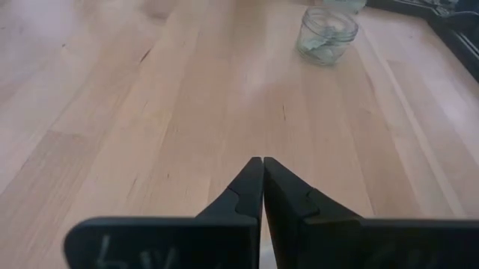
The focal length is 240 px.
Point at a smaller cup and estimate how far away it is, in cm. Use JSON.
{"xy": [328, 31], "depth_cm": 30.8}
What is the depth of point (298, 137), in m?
0.24
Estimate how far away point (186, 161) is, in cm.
20.6
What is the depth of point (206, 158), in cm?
21.1
